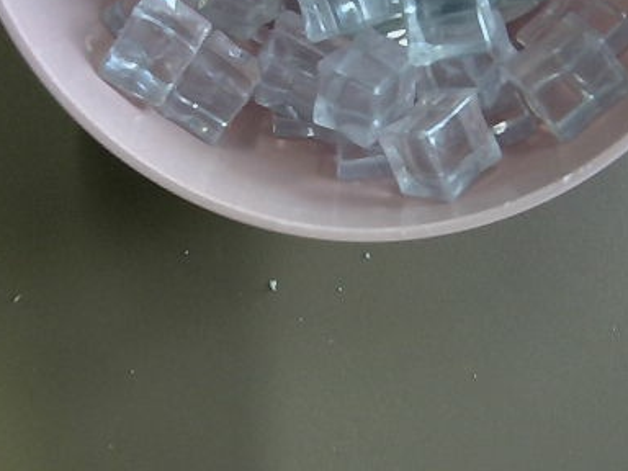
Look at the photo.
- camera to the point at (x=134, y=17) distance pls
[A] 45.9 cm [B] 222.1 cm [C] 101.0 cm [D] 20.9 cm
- D
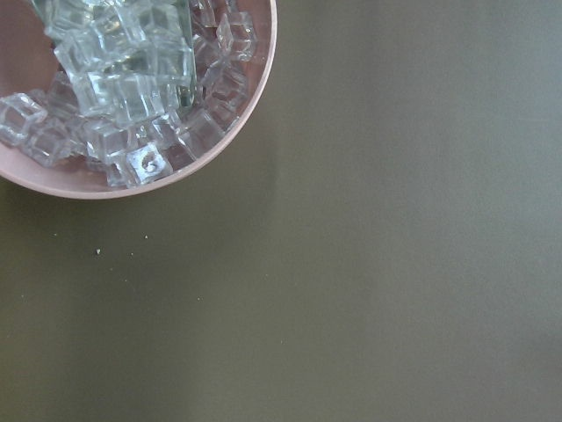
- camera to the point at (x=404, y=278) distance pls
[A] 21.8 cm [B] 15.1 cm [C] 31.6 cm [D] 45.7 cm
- C
